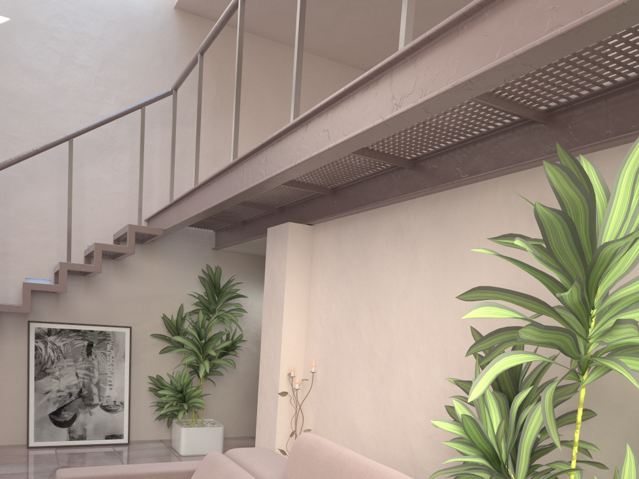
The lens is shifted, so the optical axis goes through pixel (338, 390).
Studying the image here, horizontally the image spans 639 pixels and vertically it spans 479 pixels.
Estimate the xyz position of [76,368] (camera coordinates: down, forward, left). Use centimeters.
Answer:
(-21, 537, 249)

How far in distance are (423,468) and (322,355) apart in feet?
4.19

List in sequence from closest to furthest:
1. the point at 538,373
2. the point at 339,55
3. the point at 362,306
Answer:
the point at 538,373 → the point at 362,306 → the point at 339,55

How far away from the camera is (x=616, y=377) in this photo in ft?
6.36

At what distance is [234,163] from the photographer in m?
3.23

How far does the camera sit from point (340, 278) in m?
3.64

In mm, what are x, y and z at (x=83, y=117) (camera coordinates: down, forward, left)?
(-2526, 5230, 2361)

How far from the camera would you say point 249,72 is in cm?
590

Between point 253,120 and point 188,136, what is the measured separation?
0.73 meters

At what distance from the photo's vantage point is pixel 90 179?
5328mm

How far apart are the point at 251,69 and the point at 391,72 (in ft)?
15.6

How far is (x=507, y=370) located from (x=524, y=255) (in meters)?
0.68

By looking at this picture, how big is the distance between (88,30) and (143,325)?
8.87 feet

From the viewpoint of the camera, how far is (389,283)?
3.15m

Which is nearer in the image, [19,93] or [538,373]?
[538,373]

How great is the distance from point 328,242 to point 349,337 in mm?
711

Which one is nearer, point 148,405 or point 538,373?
point 538,373

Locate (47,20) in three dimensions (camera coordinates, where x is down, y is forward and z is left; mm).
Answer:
(-3265, 4994, 2568)

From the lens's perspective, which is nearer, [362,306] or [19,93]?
[362,306]

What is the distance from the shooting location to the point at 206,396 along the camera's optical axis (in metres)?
6.16

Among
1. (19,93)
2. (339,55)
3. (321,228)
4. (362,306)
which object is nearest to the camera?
(362,306)

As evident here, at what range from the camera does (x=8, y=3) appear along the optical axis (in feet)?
15.9

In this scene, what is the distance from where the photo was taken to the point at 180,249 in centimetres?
581
